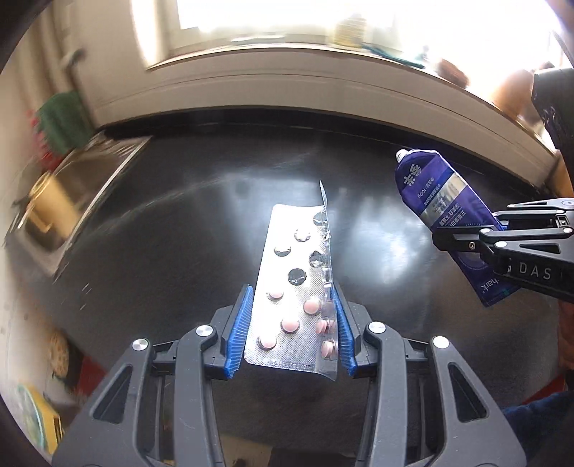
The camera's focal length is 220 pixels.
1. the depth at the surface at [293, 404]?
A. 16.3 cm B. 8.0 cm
A
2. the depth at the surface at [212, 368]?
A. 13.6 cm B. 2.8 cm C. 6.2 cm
C
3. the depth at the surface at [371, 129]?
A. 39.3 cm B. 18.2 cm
A
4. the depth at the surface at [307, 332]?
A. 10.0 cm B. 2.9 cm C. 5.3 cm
A
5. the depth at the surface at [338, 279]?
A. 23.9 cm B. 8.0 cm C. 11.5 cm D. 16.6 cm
A
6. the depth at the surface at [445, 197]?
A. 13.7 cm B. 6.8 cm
A
